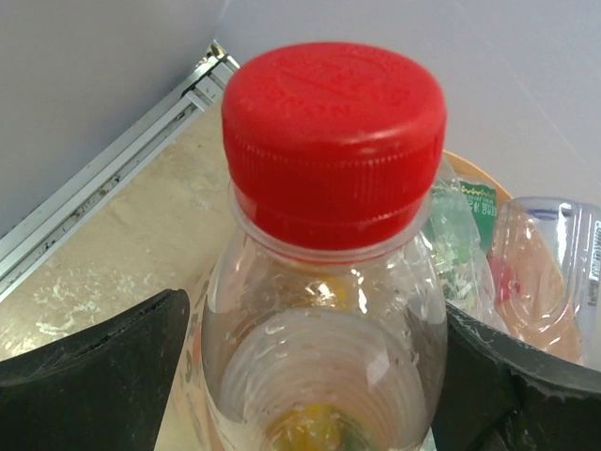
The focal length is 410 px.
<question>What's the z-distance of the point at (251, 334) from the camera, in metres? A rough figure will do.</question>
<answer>0.11</answer>
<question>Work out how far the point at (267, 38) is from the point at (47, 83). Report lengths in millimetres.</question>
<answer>245</answer>
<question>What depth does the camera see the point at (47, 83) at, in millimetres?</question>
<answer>249</answer>
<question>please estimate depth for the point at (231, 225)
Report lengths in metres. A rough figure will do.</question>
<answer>0.42</answer>
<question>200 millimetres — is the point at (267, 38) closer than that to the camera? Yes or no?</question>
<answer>no</answer>
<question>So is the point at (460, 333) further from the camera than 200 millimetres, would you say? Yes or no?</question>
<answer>no</answer>
